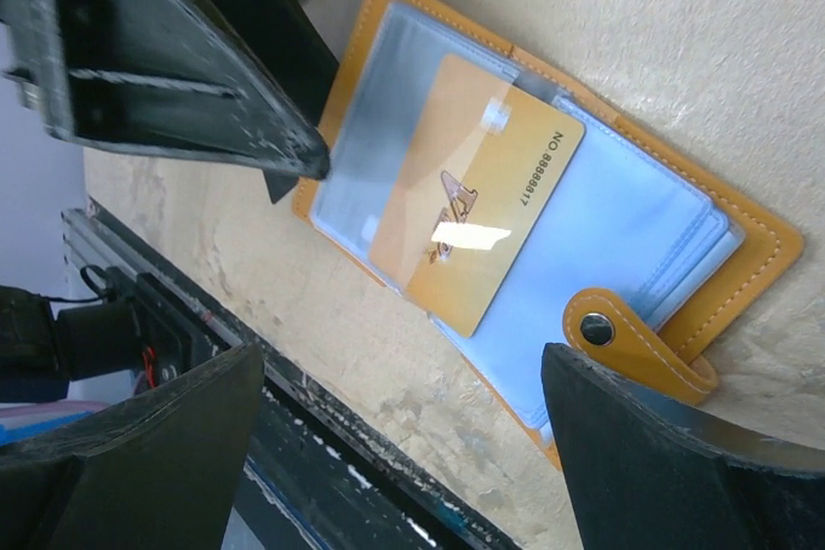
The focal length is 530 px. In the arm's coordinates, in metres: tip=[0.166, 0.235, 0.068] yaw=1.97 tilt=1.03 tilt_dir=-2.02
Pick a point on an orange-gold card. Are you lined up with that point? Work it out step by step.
Orange-gold card: at (493, 143)
Where the gripper would land if lowered vertically: (506, 332)
Error right in the picture ≈ -0.001 m
Error up in the picture ≈ 0.062 m
Picture right, in the arm's axes = (cos(yaw), sin(yaw)) = (cos(1.97), sin(1.97)) = (-0.389, 0.921)
Picture up, in the arm's axes = (-sin(yaw), cos(yaw)) = (-0.921, -0.389)
Move = error right × picture right + error up × picture up = -0.001 × (-0.389, 0.921) + 0.062 × (-0.921, -0.389) = (-0.057, -0.025) m
Goal = tip + move = (0.166, 0.235) + (-0.057, -0.025) = (0.109, 0.210) m
Distance to move = √((-0.057)² + (-0.025)²) = 0.062 m
Lined up (within 0.02 m)? 0.062 ≥ 0.02, so no
